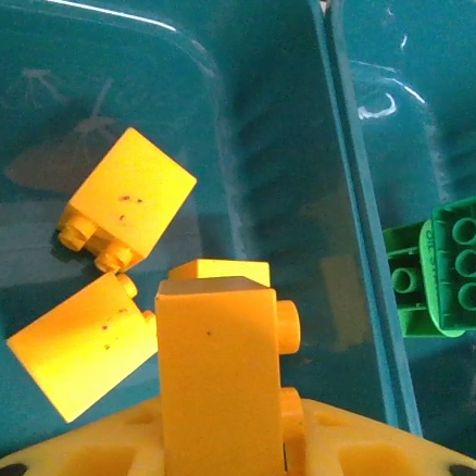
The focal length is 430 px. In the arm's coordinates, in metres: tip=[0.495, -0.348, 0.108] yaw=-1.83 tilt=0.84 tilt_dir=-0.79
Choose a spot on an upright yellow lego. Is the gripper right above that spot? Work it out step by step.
Upright yellow lego: pixel (213, 391)
Going straight down, the gripper lands at: (121, 395)
Error right in the picture ≈ -0.018 m (as if seen from straight overhead; perspective puts the point's pixel right of the landing spot)
Error up in the picture ≈ 0.008 m
Picture right, in the arm's axes = (cos(yaw), sin(yaw)) = (cos(-1.83), sin(-1.83)) = (-0.256, -0.967)
Picture up, in the arm's axes = (-sin(yaw), cos(yaw)) = (0.967, -0.256)
Move = error right × picture right + error up × picture up = -0.018 × (-0.256, -0.967) + 0.008 × (0.967, -0.256) = (0.012, 0.015) m
Goal = tip + move = (0.495, -0.348) + (0.012, 0.015) = (0.507, -0.333) m
Distance to move = √(0.012² + 0.015²) = 0.019 m
Lined up (within 0.02 m)? 0.019 < 0.02, so yes
